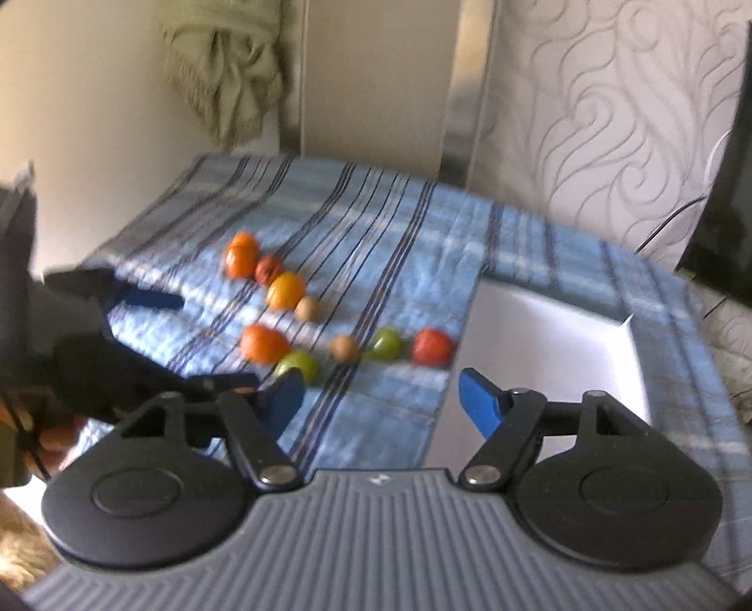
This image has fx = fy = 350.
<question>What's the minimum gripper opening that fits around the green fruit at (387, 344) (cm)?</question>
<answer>2.6 centimetres.</answer>
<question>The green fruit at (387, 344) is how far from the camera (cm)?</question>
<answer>27.3 centimetres.</answer>
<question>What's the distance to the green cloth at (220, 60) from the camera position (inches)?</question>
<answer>18.4 inches.</answer>
